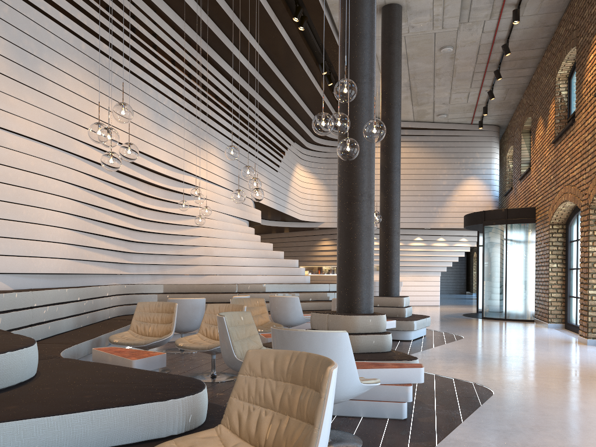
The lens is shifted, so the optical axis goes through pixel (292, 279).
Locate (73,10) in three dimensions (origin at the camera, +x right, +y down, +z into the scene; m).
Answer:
(-2.60, -3.18, 6.08)

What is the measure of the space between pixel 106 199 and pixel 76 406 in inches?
218

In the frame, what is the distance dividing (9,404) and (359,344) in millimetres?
3250

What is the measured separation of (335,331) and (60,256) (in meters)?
4.23

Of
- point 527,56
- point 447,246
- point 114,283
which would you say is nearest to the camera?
point 114,283

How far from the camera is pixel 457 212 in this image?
17104 mm

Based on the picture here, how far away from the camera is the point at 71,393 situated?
7.40ft

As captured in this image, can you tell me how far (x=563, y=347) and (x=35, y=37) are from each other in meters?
8.19

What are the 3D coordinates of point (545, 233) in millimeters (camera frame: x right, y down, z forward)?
(5573, -996, 11276)

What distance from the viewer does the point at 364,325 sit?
486 centimetres

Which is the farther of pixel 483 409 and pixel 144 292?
pixel 144 292

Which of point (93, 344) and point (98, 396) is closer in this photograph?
point (98, 396)

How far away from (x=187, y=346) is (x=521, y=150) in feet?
42.0

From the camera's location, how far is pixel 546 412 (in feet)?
13.5

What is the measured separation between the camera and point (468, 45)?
11.2m

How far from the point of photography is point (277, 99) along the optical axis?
41.7ft

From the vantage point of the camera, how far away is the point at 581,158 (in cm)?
864

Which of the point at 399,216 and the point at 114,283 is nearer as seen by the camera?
the point at 114,283

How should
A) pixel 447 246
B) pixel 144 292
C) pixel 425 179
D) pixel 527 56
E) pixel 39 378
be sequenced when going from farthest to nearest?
1. pixel 447 246
2. pixel 425 179
3. pixel 527 56
4. pixel 144 292
5. pixel 39 378

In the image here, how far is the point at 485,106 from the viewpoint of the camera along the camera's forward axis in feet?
49.7

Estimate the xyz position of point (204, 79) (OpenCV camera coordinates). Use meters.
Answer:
(-1.67, -3.81, 9.80)

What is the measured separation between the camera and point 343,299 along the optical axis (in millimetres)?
5087

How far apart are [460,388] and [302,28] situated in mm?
7654
